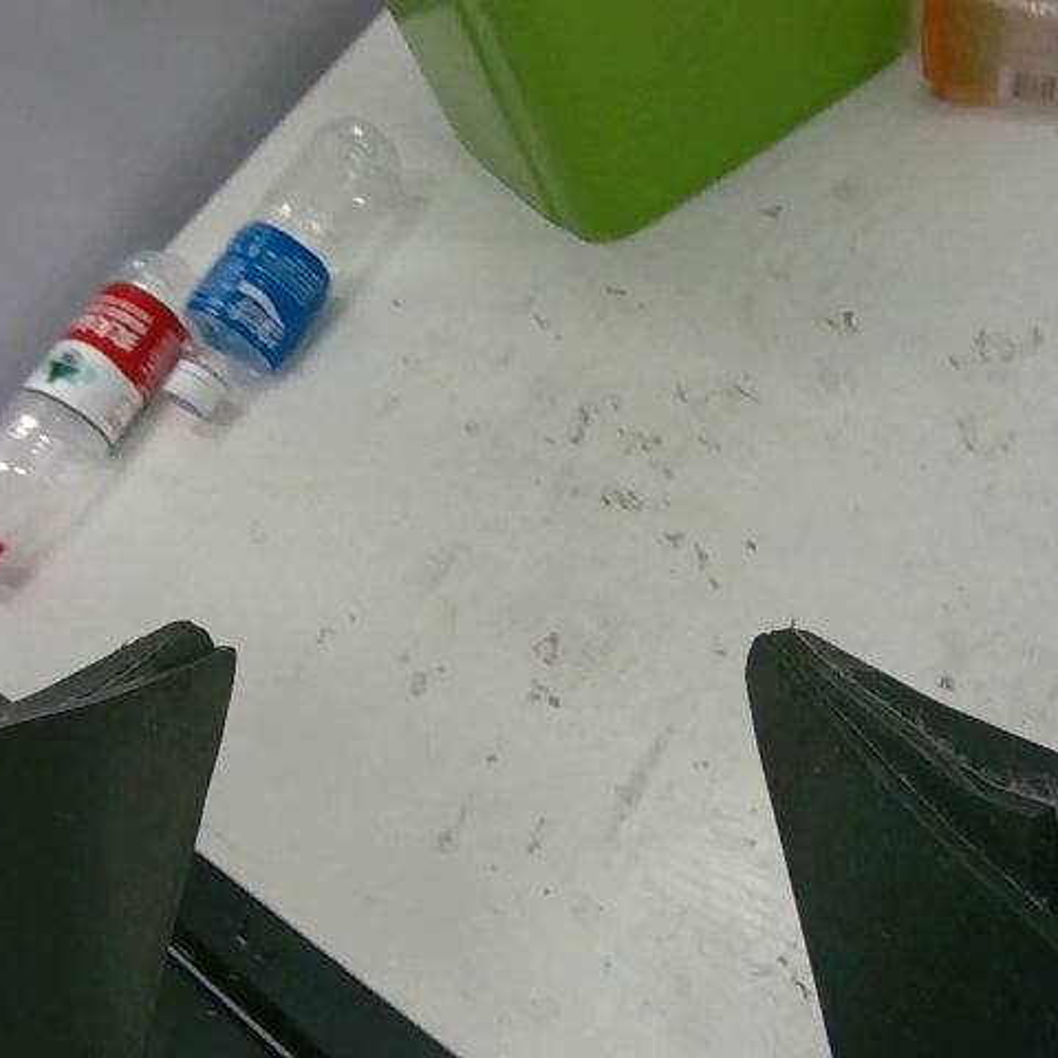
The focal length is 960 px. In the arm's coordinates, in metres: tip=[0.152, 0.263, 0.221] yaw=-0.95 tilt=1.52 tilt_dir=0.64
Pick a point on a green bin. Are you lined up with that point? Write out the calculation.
Green bin: pixel (611, 98)
Spot straight below the gripper: (743, 957)
Gap right in the image ≈ 0.010 m (measured parallel to the ground, though from here the point appears left of the landing spot)
Gap up in the image ≈ 0.380 m
Image right, in the arm's axes = (cos(yaw), sin(yaw)) = (cos(-0.95), sin(-0.95)) = (0.582, -0.813)
Image up, in the arm's axes = (-sin(yaw), cos(yaw)) = (0.813, 0.582)
Move = gap right · image right + gap up · image up = 0.010 · (0.582, -0.813) + 0.380 · (0.813, 0.582) = (0.315, 0.213) m
New position = tip + move = (0.152, 0.263) + (0.315, 0.213) = (0.467, 0.476) m
Length of the move = √(0.315² + 0.213²) = 0.380 m
Lined up (within 0.02 m)? 0.380 ≥ 0.02, so no
